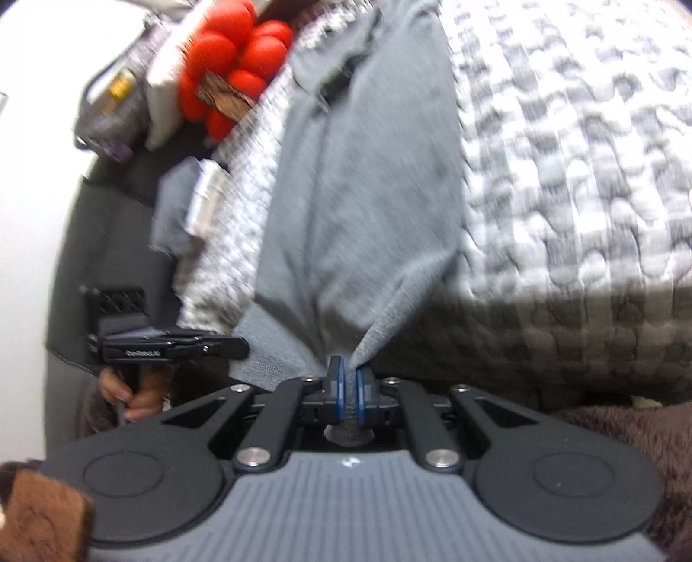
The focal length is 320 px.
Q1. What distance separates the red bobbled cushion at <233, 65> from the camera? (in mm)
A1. 622 mm

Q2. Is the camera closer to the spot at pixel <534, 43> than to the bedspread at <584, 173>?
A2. No

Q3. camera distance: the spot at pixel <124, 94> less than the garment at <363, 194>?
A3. No

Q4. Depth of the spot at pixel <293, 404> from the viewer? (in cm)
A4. 8.0 cm

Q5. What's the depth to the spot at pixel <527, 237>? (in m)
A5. 0.145 m

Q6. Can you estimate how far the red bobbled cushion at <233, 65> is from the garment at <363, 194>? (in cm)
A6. 68.2 cm

